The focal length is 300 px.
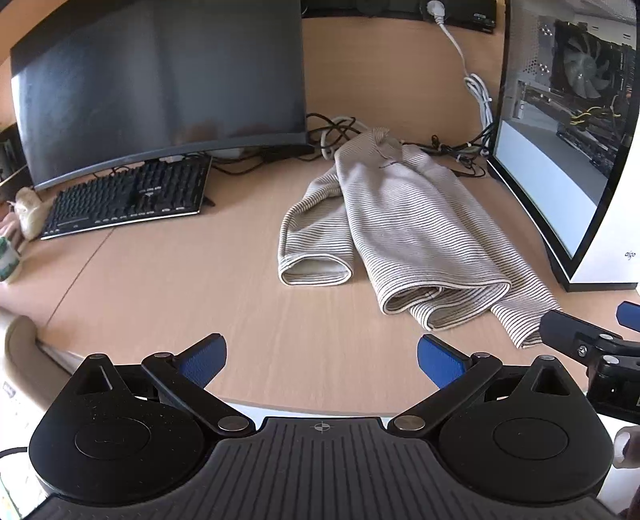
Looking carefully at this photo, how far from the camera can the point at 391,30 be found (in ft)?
1.397

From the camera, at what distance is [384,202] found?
1.279 ft

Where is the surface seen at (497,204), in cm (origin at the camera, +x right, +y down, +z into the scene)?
(30.8, -10.3, 43.5)

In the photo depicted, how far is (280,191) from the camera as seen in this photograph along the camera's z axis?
488mm

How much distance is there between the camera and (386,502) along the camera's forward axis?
0.037 m

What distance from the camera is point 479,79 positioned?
0.438 metres

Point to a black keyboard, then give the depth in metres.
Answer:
(129,200), 0.447 metres

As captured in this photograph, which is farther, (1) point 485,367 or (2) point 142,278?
(2) point 142,278

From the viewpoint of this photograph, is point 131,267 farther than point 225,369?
Yes

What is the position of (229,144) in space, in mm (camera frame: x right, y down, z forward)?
(-147, -197, 441)

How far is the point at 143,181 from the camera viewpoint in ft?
1.546

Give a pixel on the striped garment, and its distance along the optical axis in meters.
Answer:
[399,231], 0.342 meters

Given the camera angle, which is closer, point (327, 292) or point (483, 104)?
point (327, 292)

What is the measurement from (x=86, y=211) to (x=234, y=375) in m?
0.472

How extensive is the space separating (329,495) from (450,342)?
0.256m

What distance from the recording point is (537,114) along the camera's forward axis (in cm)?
40.5

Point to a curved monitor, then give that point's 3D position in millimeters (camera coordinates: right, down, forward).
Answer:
[160,89], at (-263, -291, 375)

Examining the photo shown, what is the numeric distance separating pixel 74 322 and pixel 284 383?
0.997 ft

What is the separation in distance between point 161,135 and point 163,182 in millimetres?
88

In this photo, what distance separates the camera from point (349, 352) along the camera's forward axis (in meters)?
0.264

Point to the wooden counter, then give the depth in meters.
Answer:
(168, 305), 0.314 meters
